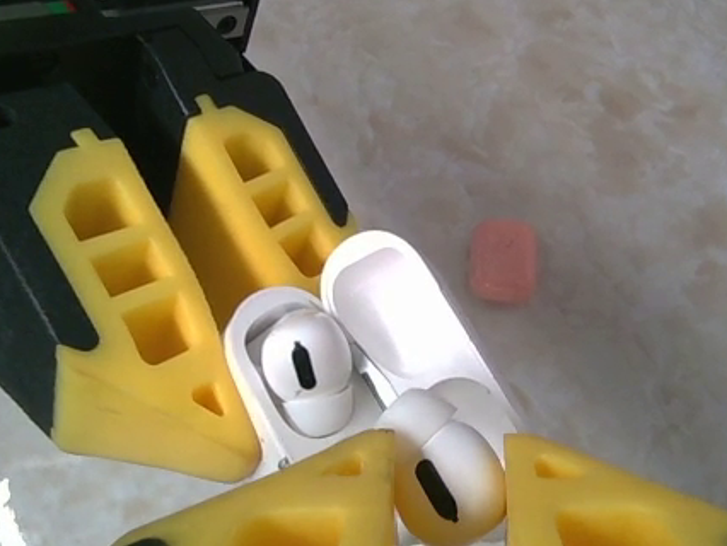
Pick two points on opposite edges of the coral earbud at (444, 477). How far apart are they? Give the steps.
Actual size: about 2.1 cm
Endpoints: (402, 394), (475, 539)
Apparent size = sqrt((475 - 402)^2 + (539 - 394)^2) = 162 px
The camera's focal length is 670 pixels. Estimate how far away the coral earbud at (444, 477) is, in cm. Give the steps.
Depth = focal length * actual size / apparent size = 670 * 2.1 / 162 = 8.7 cm
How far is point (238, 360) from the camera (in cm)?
11.5
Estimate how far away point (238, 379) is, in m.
0.12
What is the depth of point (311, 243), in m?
0.14
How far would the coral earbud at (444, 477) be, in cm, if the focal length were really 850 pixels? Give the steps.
Depth = focal length * actual size / apparent size = 850 * 2.1 / 162 = 11.0 cm
